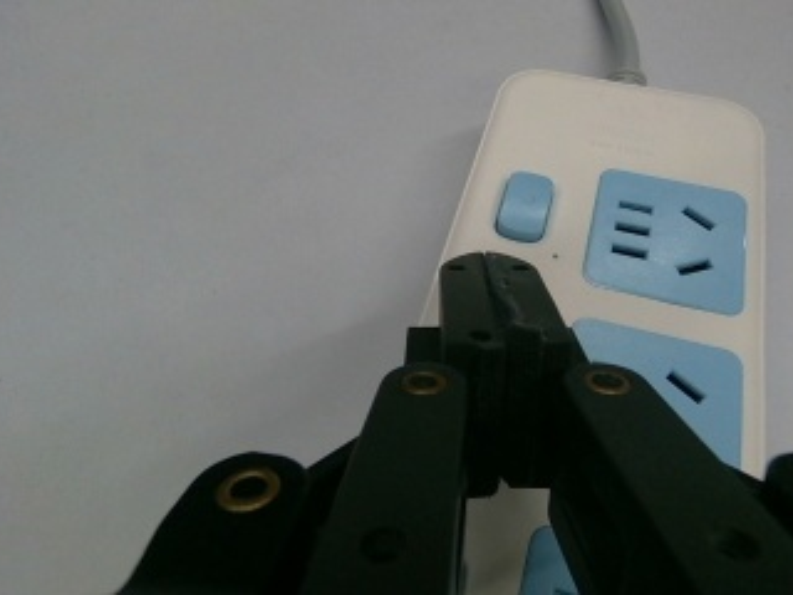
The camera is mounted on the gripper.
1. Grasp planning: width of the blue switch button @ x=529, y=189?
0.4 inches
